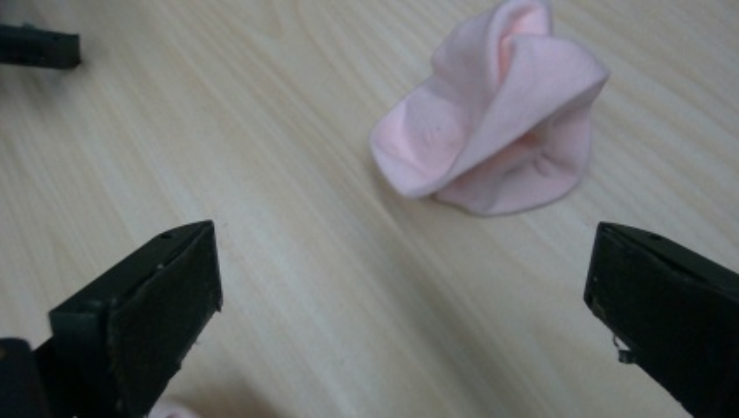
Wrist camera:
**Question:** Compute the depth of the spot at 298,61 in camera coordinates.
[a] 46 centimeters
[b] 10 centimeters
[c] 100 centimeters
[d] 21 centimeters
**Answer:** [d]

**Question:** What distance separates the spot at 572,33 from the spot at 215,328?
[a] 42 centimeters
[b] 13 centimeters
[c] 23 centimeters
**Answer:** [c]

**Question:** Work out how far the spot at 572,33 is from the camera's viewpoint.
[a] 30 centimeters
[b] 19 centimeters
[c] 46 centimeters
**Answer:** [b]

